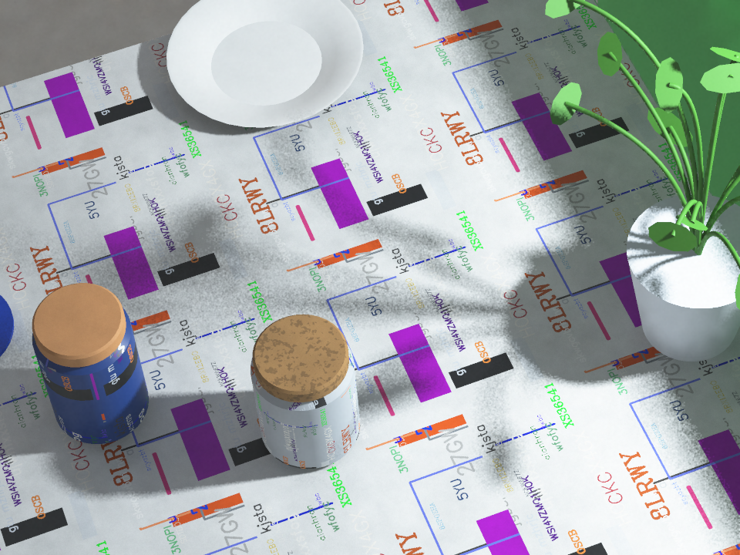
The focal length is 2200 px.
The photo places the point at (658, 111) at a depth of 170 cm.
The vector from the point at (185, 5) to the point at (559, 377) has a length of 133 cm.
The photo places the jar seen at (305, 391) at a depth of 167 cm.
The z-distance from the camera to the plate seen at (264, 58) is 201 cm.
